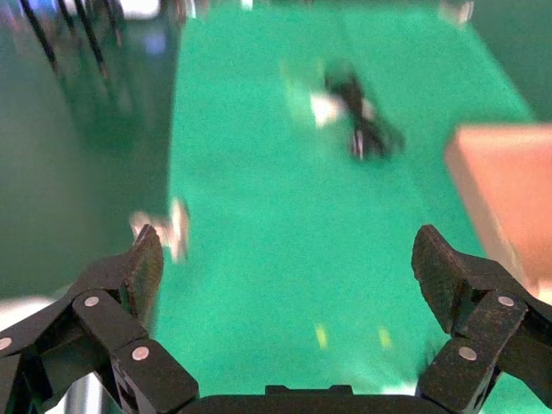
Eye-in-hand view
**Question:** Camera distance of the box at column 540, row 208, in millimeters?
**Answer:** 512 millimeters

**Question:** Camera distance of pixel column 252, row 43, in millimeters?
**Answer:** 698 millimeters

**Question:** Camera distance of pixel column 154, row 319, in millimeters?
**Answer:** 389 millimeters

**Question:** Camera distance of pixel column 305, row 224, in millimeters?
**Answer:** 474 millimeters

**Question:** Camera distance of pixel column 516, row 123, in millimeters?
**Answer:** 620 millimeters

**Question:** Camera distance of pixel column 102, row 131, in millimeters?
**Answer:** 1304 millimeters

